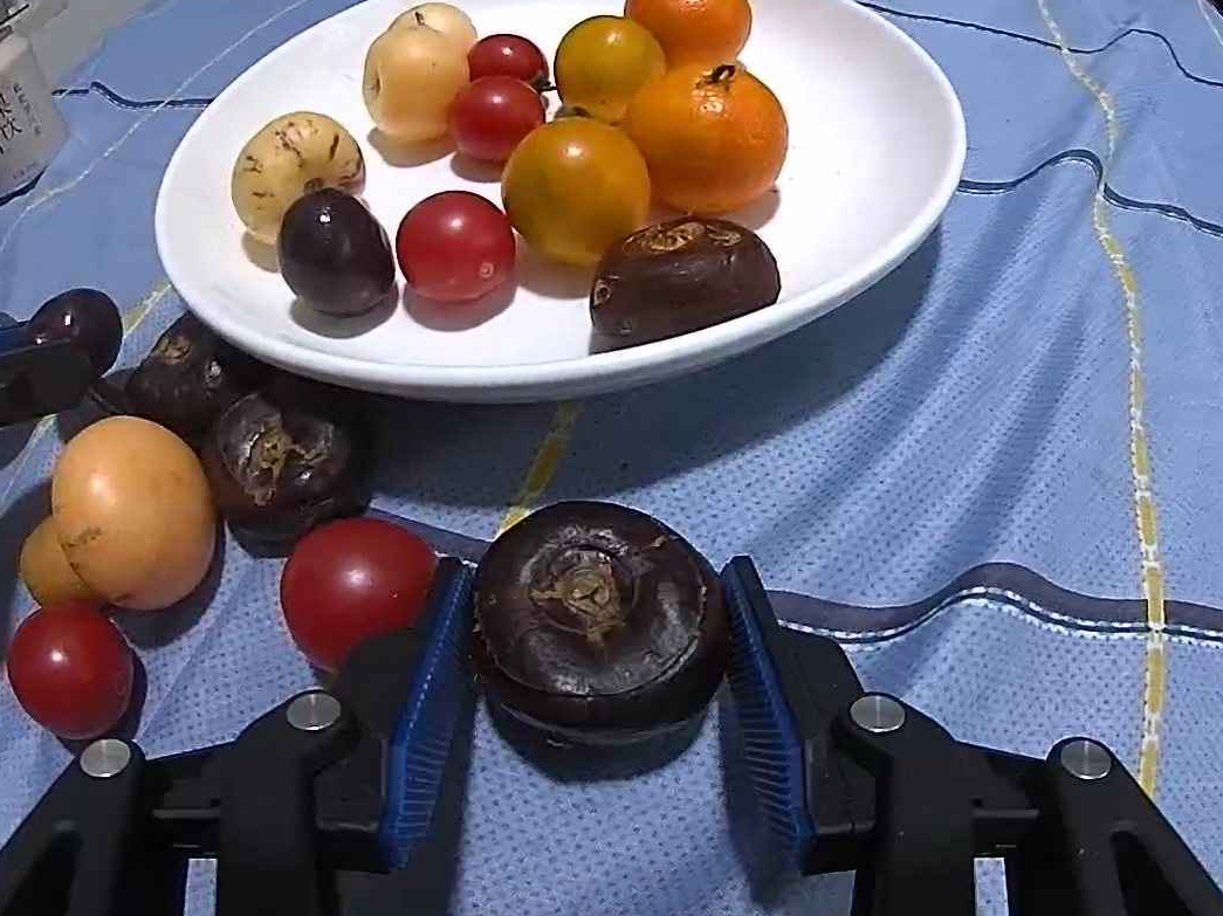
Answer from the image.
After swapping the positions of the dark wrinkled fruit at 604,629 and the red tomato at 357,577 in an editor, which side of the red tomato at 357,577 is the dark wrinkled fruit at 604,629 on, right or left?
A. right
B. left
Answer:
B
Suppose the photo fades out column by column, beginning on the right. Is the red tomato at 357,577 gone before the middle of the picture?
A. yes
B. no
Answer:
B
